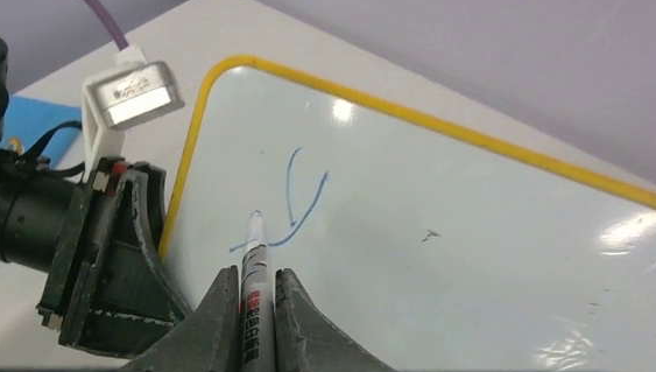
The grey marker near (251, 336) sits 109 mm from the camera.
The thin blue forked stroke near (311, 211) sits 266 mm from the camera.
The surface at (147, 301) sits 263 mm from the camera.
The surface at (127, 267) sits 260 mm from the camera.
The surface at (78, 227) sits 246 mm from the camera.
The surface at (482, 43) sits 626 mm from the camera.
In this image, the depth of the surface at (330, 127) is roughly 263 mm.
